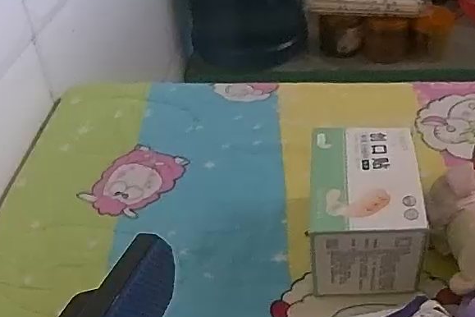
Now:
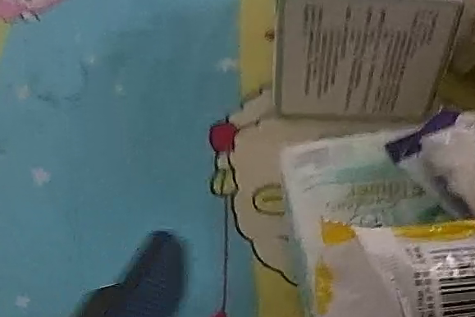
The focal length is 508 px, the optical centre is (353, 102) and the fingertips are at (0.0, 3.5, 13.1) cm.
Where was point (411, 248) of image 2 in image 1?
out of view
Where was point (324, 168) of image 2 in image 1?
out of view
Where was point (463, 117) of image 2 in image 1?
[424, 306]
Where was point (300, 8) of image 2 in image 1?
[323, 241]
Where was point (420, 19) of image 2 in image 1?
[400, 241]
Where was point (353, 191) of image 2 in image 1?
out of view
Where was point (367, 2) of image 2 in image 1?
[365, 235]
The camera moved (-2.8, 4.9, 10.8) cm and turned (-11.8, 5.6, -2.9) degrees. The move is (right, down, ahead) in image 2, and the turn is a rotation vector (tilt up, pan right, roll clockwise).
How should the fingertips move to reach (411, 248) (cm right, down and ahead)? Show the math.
Same point in image 1: out of view, so can't triangulate
Depth by eye ≈ 12.6 cm
Right of the camera = (x − centre x) × depth ÷ focal length = (411 − 353) × 12.6 ÷ 508 = 1.4 cm
Down from the camera = (y − centre y) × depth ÷ focal length = (248 − 102) × 12.6 ÷ 508 = 3.6 cm
Offset = (right, down, depth) − fingertips = (1.4, 3.6, 12.6) − (0.0, 3.5, 13.1) = (1.4, 0.1, -0.5) cm
Is that point where the fingertips would close? yes
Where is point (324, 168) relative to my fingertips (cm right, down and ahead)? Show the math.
Same point in image 1: out of view, so can't triangulate
Depth by eye ≈ 16.5 cm
Right of the camera = (x − centre x) × depth ÷ focal length = (324 − 353) × 16.5 ÷ 508 = -0.9 cm
Down from the camera = (y − centre y) × depth ÷ focal length = (168 − 102) × 16.5 ÷ 508 = 2.1 cm
Offset = (right, down, depth) − fingertips = (-0.9, 2.1, 16.5) − (0.0, 3.5, 13.1) = (-0.9, -1.4, 3.4) cm
Is that point where the fingertips would close? no
